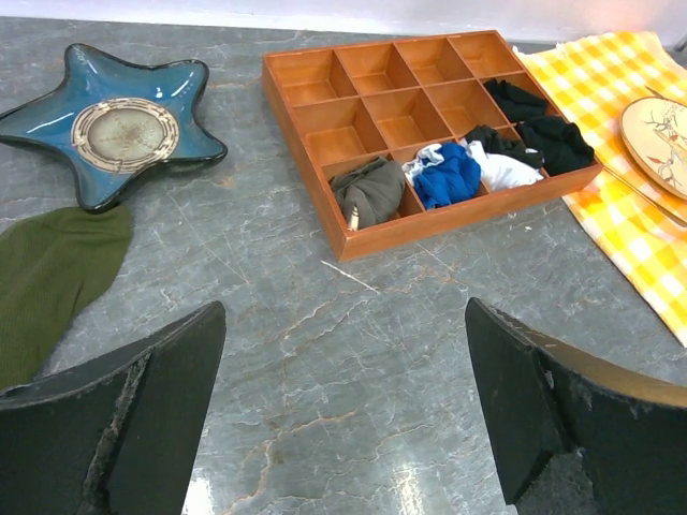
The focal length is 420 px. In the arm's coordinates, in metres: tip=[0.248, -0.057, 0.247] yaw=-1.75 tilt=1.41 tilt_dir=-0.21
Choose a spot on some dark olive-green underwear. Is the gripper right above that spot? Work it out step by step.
Dark olive-green underwear: at (54, 274)
Spot straight below the gripper: (299, 421)
Offset right in the picture ≈ -0.214 m
Offset up in the picture ≈ 0.106 m
Picture right, in the arm's axes = (cos(yaw), sin(yaw)) = (cos(-1.75), sin(-1.75)) = (-0.178, -0.984)
Picture up, in the arm's axes = (-sin(yaw), cos(yaw)) = (0.984, -0.178)
Move = offset right × picture right + offset up × picture up = -0.214 × (-0.178, -0.984) + 0.106 × (0.984, -0.178) = (0.142, 0.192) m
Goal = tip + move = (0.248, -0.057) + (0.142, 0.192) = (0.390, 0.135) m
Distance to move = √(0.142² + 0.192²) = 0.239 m
Lined up (within 0.02 m)? 0.239 ≥ 0.02, so no
